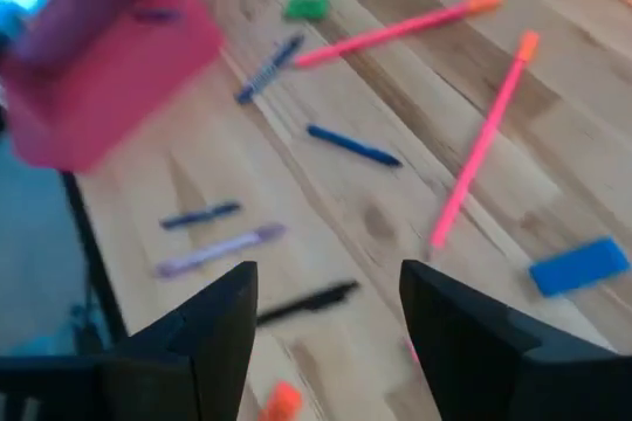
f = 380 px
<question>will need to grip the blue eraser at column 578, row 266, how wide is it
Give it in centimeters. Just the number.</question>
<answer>2</answer>
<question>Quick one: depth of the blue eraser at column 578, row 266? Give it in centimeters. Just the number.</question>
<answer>22</answer>
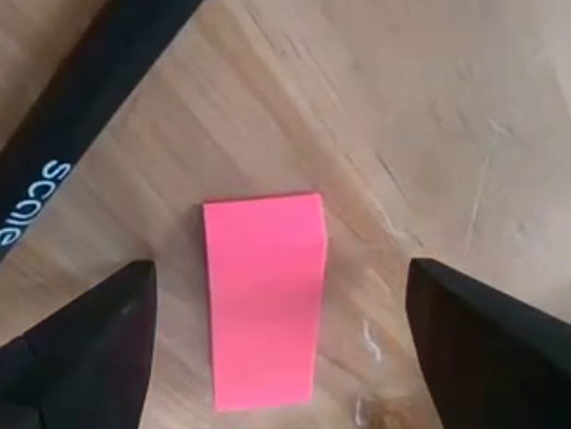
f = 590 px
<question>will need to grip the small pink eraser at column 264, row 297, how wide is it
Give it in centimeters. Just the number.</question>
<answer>2</answer>
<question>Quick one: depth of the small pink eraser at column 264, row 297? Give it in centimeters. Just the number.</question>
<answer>11</answer>
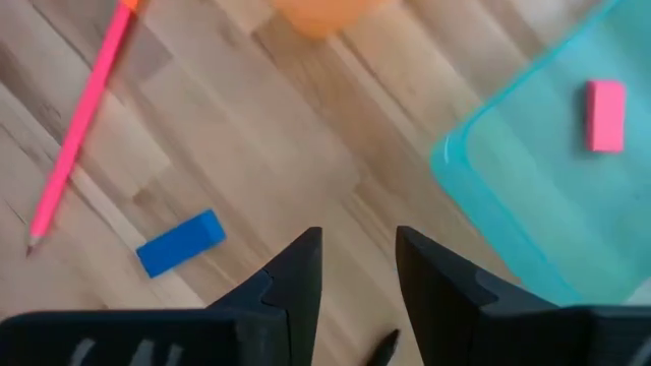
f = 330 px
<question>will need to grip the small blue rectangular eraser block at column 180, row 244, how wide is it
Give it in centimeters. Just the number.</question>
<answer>2</answer>
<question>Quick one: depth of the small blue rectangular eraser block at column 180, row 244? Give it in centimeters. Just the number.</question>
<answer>20</answer>
